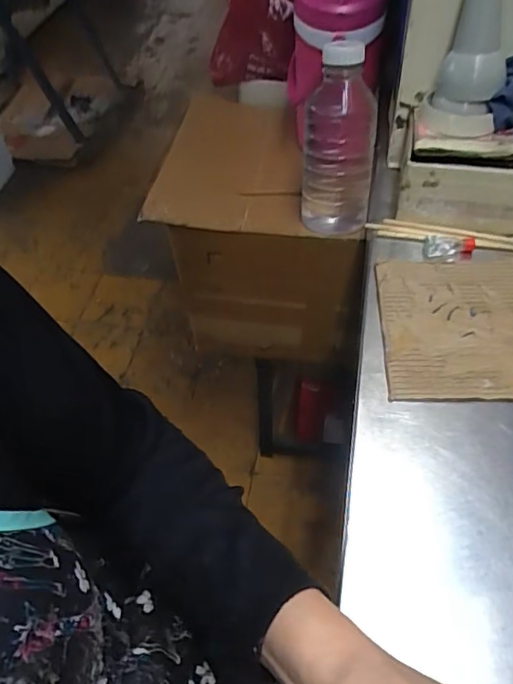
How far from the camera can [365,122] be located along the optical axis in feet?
2.250

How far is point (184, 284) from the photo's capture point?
877mm

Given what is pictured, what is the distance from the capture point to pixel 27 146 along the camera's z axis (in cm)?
246.9

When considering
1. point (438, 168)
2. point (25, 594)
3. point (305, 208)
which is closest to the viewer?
point (25, 594)

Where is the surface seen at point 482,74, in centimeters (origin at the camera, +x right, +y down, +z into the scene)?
(23.0, -27.0, 56.4)

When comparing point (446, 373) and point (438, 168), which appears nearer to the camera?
point (446, 373)

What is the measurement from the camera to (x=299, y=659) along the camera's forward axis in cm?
22.4

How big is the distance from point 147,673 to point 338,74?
63.2 centimetres

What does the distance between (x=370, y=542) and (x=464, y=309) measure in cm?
26.0

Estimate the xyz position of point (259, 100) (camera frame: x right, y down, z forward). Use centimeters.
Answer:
(0.7, -42.6, 99.6)

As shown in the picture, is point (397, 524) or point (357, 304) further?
point (357, 304)

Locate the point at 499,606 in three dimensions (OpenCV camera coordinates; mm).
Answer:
(170, 185, 358)

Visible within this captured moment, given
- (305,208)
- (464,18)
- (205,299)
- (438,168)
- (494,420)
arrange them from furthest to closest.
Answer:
(205,299) → (305,208) → (464,18) → (438,168) → (494,420)

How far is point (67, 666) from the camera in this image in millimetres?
221

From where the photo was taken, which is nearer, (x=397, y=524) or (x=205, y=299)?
(x=397, y=524)

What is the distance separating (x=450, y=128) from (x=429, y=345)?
0.784 ft

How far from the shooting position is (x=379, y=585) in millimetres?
375

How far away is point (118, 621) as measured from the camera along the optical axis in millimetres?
333

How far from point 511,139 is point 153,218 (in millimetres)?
473

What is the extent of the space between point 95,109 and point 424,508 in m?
2.571

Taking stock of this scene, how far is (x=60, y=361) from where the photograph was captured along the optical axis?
259 mm

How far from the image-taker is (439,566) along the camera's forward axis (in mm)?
379

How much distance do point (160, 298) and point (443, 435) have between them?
4.664 feet
